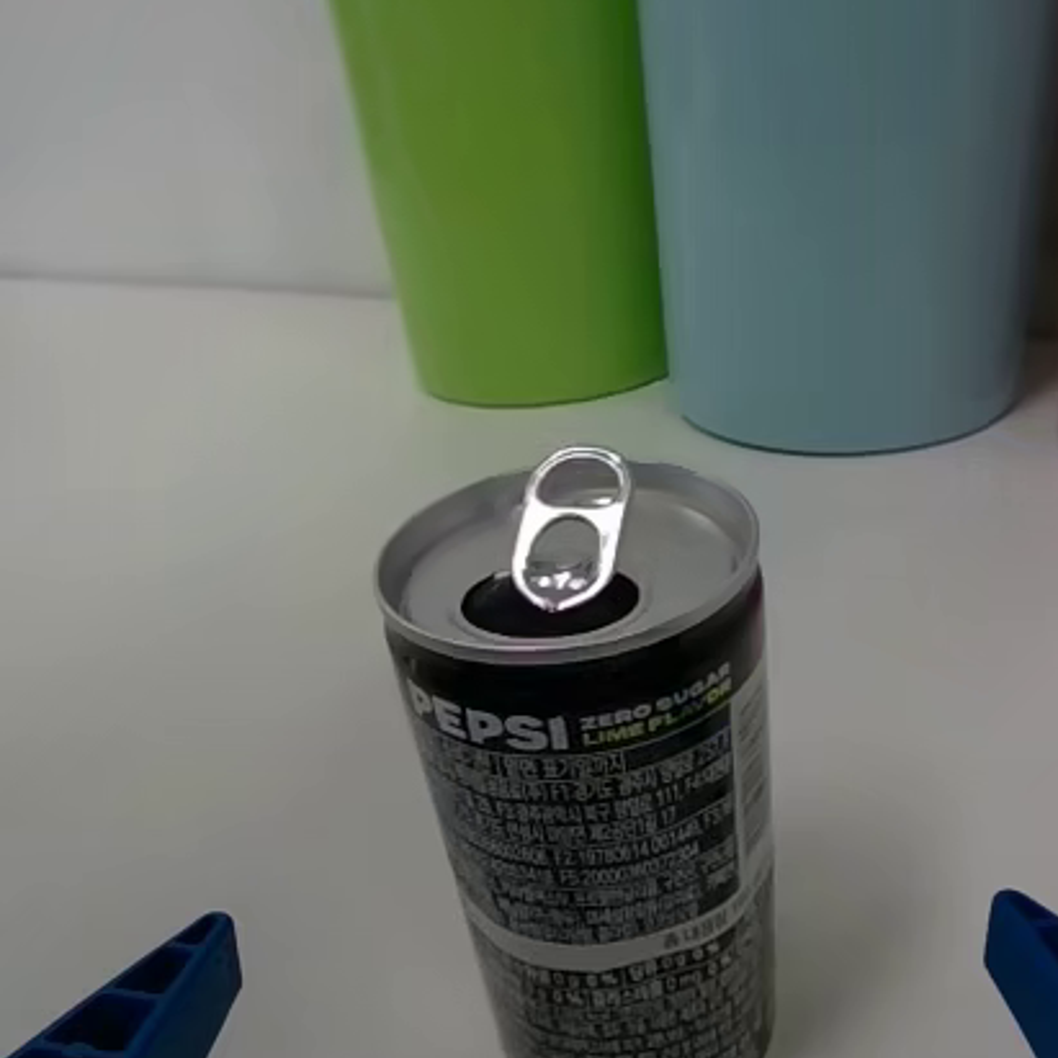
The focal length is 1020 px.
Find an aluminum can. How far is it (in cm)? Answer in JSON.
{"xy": [580, 781], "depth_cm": 12.7}
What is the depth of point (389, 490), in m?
0.411
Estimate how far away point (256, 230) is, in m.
0.701
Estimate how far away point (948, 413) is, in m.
0.382
